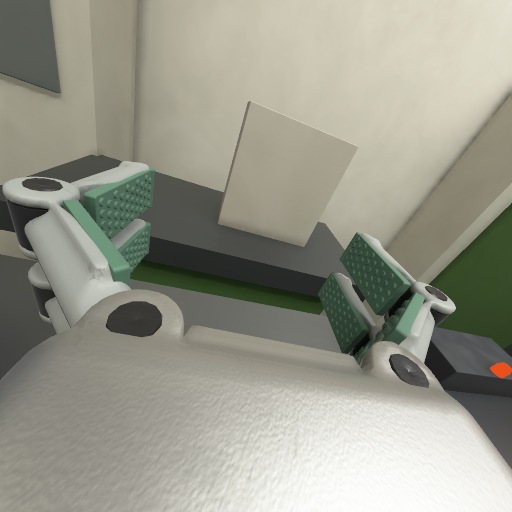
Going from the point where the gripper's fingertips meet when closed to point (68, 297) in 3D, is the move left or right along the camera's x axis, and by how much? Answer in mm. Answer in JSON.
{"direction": "left", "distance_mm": 35}

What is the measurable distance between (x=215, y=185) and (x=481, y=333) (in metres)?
1.573

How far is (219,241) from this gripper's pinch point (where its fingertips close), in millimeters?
517

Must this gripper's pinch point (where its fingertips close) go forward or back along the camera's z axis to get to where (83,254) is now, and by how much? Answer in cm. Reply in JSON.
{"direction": "back", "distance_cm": 8.1}

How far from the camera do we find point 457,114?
1149 mm

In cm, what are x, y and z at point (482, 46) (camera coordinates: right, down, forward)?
(103.8, -96.0, 99.8)

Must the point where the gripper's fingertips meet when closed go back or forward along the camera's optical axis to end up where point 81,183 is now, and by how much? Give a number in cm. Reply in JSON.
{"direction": "back", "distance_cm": 5.8}

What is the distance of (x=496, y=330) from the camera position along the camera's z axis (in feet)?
3.348

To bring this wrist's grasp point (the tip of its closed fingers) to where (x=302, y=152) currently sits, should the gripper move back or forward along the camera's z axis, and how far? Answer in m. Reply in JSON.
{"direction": "forward", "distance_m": 0.479}

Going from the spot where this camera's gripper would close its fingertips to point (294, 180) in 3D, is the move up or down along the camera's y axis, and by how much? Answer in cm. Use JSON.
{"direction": "up", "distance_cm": 21.7}

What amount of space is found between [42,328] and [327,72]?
4.401 ft

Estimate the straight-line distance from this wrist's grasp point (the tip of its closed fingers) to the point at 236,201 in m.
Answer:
0.573

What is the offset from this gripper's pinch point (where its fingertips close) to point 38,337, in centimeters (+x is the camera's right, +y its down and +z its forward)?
(-25.2, 10.4, 12.7)

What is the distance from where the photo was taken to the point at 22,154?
81.6 centimetres

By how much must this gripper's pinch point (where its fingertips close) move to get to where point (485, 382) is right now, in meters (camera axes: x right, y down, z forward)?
(0.418, 0.237, 0.265)

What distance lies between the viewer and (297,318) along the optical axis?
1.397ft

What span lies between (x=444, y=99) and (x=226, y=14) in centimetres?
111.6

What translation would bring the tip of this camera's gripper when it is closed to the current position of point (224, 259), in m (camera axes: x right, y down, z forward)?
(-0.084, 0.018, 0.474)

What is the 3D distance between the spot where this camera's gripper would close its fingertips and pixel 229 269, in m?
0.502

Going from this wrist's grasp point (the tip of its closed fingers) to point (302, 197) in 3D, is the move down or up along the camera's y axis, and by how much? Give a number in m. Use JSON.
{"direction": "up", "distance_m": 0.175}
